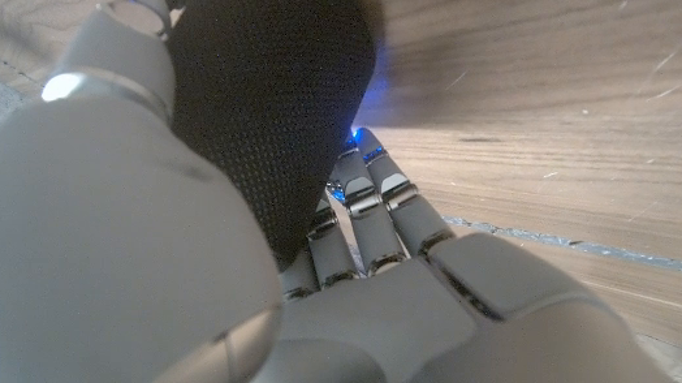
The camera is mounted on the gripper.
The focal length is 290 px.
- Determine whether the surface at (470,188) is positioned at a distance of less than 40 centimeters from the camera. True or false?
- True.
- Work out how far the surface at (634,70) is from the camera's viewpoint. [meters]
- Roughly 0.113 meters.
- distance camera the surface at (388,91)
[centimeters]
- Roughly 17.3 centimeters.
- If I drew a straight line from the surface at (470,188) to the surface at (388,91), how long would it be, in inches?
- Roughly 4.2 inches.
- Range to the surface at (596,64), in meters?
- Roughly 0.116 meters.
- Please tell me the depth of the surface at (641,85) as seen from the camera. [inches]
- Roughly 4.6 inches.
